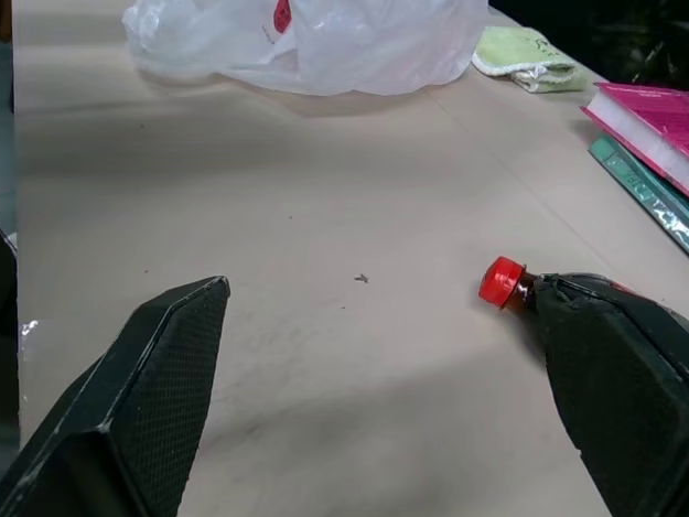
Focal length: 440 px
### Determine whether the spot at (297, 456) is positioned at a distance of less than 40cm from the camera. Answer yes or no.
yes

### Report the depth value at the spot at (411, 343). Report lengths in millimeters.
237mm

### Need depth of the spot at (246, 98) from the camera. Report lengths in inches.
15in

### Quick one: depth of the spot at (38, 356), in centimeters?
20cm

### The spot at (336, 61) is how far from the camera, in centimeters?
38cm

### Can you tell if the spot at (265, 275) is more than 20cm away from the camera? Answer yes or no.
yes

